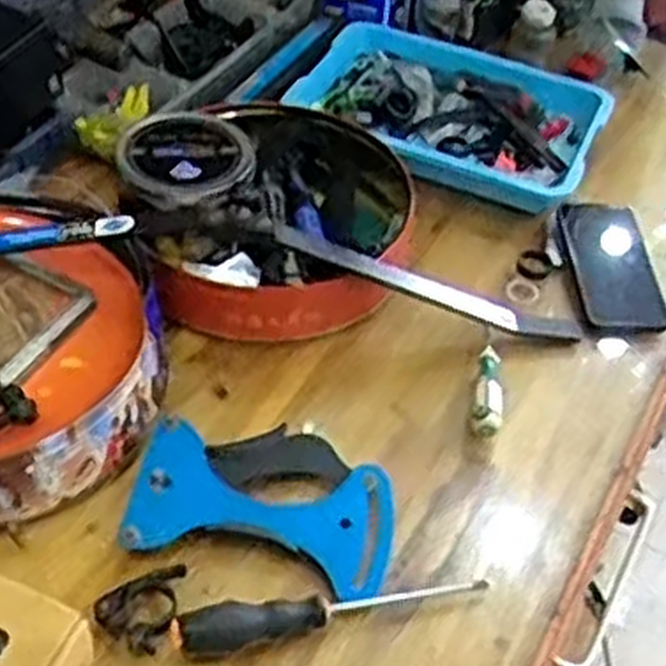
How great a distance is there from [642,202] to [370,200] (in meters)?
0.433

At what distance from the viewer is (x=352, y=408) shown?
36.07 inches

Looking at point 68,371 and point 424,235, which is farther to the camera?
point 424,235

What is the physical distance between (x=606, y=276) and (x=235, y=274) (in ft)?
1.150

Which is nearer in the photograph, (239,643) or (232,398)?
(239,643)

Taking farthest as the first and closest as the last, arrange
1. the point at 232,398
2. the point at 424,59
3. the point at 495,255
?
1. the point at 424,59
2. the point at 495,255
3. the point at 232,398

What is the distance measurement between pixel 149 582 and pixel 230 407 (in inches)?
7.21

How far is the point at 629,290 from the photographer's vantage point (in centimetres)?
100.3

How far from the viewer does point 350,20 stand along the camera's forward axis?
125.7cm

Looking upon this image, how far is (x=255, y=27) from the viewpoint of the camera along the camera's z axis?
46.77 inches

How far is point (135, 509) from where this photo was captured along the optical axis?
31.08 inches

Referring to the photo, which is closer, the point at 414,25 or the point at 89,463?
the point at 89,463

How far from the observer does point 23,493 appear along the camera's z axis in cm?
77.5

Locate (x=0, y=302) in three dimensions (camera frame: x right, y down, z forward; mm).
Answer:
(-265, -24, 846)

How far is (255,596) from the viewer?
30.30 inches

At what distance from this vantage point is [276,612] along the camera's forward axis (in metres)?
0.729

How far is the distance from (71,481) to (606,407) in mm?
464

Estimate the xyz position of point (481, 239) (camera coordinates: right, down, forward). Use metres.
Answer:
(0.147, -0.093, 1.050)

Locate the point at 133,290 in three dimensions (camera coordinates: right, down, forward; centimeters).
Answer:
(-16.4, -3.5, 87.2)

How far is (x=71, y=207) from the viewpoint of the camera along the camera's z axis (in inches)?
36.91

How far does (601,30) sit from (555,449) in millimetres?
611

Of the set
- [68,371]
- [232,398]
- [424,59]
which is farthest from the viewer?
[424,59]

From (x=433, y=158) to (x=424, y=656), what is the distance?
535 mm
